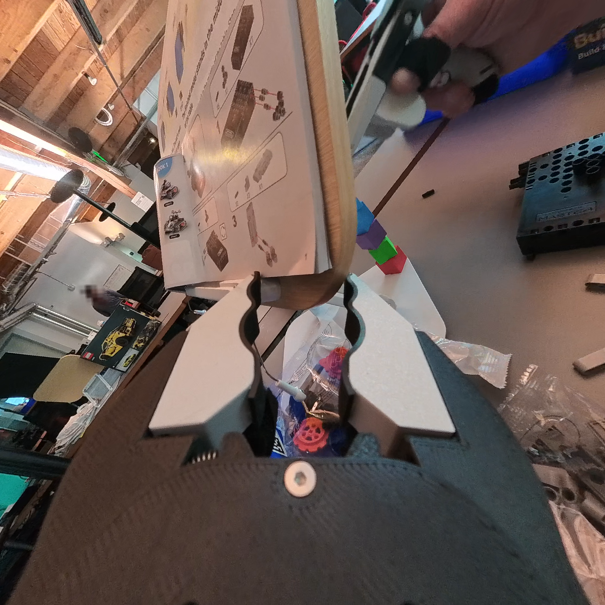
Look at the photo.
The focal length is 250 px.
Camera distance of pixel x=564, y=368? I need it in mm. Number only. 171
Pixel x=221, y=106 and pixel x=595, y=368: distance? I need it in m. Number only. 0.294
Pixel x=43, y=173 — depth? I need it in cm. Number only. 356.4
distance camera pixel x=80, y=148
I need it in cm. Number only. 482.3
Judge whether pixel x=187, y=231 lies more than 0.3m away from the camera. no
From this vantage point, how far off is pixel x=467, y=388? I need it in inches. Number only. 2.8
